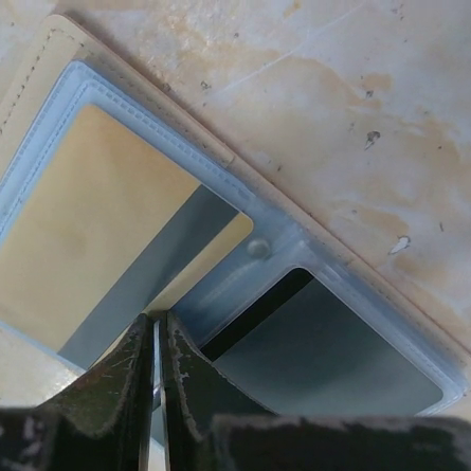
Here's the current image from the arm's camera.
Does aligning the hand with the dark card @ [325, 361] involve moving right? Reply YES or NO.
YES.
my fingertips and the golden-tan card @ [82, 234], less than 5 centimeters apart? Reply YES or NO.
YES.
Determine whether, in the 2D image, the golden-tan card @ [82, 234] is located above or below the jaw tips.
Above.
